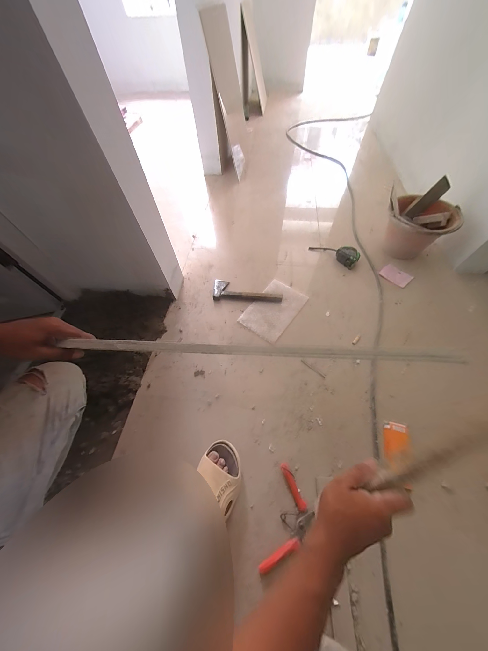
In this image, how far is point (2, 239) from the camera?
59.9 centimetres

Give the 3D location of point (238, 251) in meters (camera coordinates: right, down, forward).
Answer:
(-0.023, -0.329, 0.914)

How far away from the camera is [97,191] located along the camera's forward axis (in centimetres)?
53.0

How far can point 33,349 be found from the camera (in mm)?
342

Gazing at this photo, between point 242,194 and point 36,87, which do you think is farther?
point 242,194

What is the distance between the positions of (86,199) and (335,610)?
106.8 cm

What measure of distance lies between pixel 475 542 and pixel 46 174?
4.223 ft

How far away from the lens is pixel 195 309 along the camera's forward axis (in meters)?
0.778

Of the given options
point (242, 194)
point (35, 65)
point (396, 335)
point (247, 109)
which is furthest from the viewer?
point (247, 109)

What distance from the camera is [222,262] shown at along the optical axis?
89.7 centimetres

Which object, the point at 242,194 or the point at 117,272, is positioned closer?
the point at 117,272

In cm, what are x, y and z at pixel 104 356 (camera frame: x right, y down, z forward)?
(-45.7, 10.2, 67.3)

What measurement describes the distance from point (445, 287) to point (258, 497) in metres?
0.977

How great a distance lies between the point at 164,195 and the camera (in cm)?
119.1

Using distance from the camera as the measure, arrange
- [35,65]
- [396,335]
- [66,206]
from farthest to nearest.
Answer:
[396,335] > [66,206] > [35,65]

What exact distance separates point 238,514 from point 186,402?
0.963ft

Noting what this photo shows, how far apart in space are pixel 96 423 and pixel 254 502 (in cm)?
51.0

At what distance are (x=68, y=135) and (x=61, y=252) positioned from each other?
35.8 centimetres

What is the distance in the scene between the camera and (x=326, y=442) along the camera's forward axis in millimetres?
537

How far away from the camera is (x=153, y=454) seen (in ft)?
1.746

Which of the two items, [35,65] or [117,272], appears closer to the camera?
[35,65]

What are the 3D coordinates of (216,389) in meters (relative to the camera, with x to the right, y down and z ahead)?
(-0.084, 0.193, 0.622)

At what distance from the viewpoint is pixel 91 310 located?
0.775m
